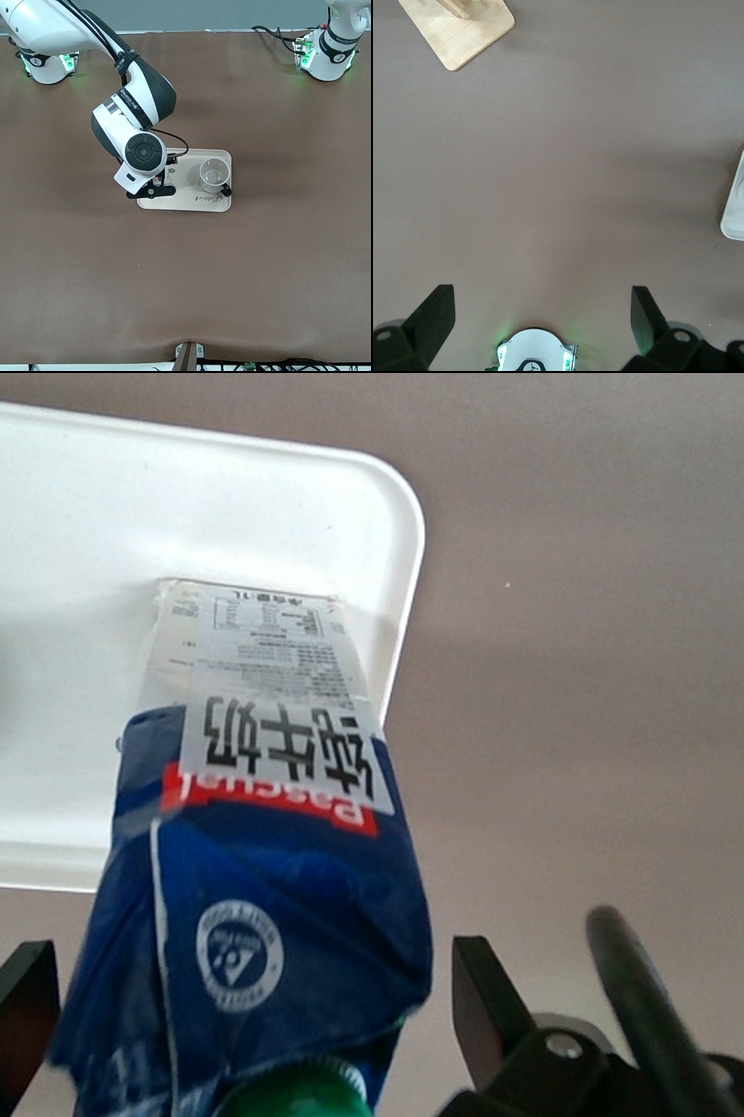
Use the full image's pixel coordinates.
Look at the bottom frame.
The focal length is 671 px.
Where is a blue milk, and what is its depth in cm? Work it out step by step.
Pixel: (261, 859)
Opposite edges: (110, 836), (427, 907)
Apparent size = √((427 - 110)² + (907 - 836)²) = 325 px
Actual size ≈ 6.2 cm
Distance = focal length × actual size / apparent size = 671 × 6.2 / 325 = 12.8 cm
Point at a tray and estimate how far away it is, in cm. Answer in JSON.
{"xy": [88, 496], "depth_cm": 25.1}
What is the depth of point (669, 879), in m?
0.369
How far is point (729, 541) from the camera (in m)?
0.280
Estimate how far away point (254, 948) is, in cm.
11.2
